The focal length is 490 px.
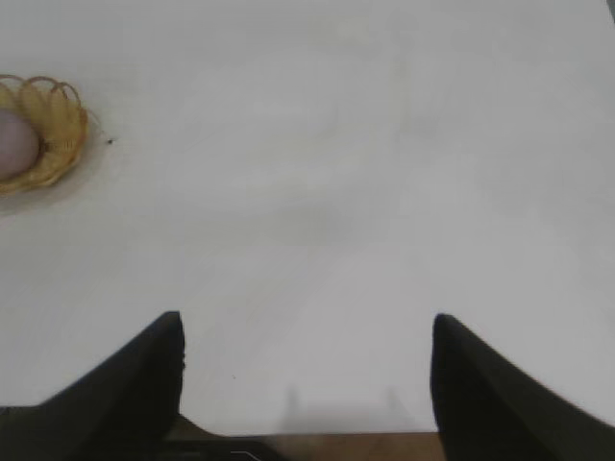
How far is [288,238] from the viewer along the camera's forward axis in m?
0.394

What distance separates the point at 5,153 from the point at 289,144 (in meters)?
0.227

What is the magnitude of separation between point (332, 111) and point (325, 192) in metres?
0.082

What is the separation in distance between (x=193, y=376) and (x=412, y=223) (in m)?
0.201

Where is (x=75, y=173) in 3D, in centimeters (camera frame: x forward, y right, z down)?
(43.4, -20.6, -4.1)

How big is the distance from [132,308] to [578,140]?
0.384 meters

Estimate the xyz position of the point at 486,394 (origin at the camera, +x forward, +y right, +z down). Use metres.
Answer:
(0.089, 0.032, 0.031)

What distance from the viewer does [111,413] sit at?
3.12 inches

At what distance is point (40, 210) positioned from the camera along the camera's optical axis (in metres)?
0.421

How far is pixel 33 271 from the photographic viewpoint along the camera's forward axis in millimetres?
398

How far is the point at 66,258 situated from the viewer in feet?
1.315

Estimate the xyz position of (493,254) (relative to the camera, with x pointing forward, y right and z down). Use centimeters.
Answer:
(37.7, 13.9, 2.6)

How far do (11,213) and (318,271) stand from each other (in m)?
0.267

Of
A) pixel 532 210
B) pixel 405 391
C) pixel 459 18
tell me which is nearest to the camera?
pixel 405 391

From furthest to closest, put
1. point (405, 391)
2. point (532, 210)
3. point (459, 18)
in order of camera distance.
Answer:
1. point (459, 18)
2. point (532, 210)
3. point (405, 391)

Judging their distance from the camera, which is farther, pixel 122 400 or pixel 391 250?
pixel 391 250

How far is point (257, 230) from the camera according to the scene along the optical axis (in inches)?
15.72

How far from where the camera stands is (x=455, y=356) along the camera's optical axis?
0.103m

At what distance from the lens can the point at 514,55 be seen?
0.452m

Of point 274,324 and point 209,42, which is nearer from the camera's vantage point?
point 274,324

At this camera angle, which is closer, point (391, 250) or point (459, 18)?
point (391, 250)

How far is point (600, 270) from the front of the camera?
367 mm

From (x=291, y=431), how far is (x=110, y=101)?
1.103 ft
